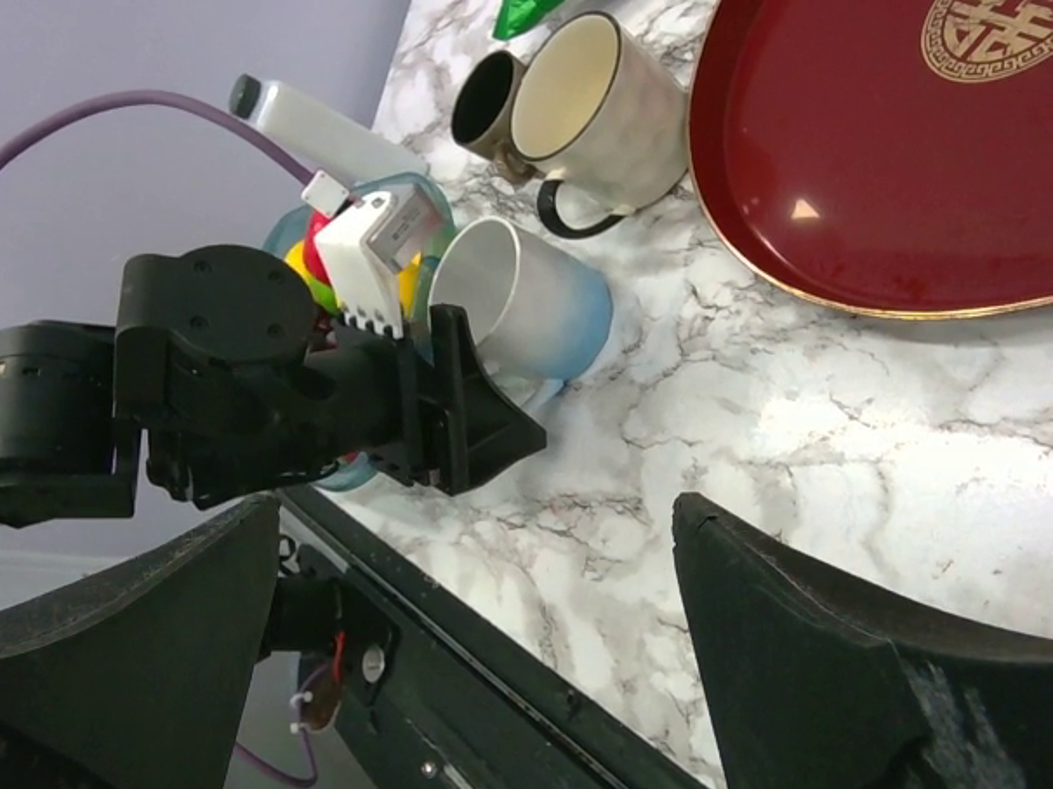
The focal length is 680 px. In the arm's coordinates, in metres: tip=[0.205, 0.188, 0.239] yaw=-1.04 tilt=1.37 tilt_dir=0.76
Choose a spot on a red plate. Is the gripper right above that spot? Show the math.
Red plate: pixel (873, 139)
Going straight down, the gripper lands at: (881, 597)
Offset right in the picture: about 0.047 m
Offset up in the picture: about 0.212 m
Picture right, in the arm's axes = (cos(yaw), sin(yaw)) = (cos(-1.04), sin(-1.04)) = (0.506, -0.862)
Picture up, in the arm's axes = (-sin(yaw), cos(yaw)) = (0.862, 0.506)
Move = offset right * picture right + offset up * picture up = 0.047 * (0.506, -0.862) + 0.212 * (0.862, 0.506) = (0.207, 0.067) m
Goal = tip + move = (0.205, 0.188) + (0.207, 0.067) = (0.412, 0.255) m
Distance to move = sqrt(0.207^2 + 0.067^2) = 0.218 m
Lined up (within 0.02 m)? 0.218 >= 0.02, so no
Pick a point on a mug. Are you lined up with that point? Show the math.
Mug: pixel (537, 304)
Going straight down, the gripper lands at: (881, 597)
Offset right in the picture: about -0.126 m
Offset up in the picture: about 0.175 m
Picture right, in the arm's axes = (cos(yaw), sin(yaw)) = (cos(-1.04), sin(-1.04)) = (0.506, -0.862)
Picture up, in the arm's axes = (-sin(yaw), cos(yaw)) = (0.862, 0.506)
Move = offset right * picture right + offset up * picture up = -0.126 * (0.506, -0.862) + 0.175 * (0.862, 0.506) = (0.087, 0.197) m
Goal = tip + move = (0.205, 0.188) + (0.087, 0.197) = (0.292, 0.385) m
Distance to move = sqrt(0.087^2 + 0.197^2) = 0.215 m
Lined up (within 0.02 m)? 0.215 >= 0.02, so no
